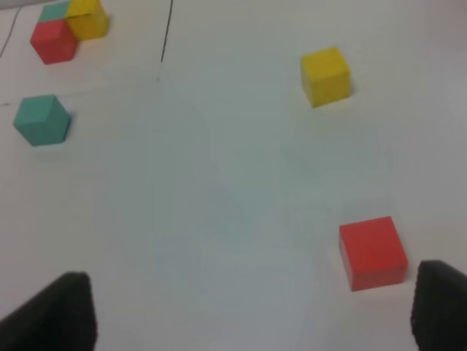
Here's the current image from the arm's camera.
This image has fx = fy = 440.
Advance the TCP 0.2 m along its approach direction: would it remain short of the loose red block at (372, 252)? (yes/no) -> no
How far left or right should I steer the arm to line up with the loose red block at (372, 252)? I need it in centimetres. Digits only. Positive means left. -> -9.7
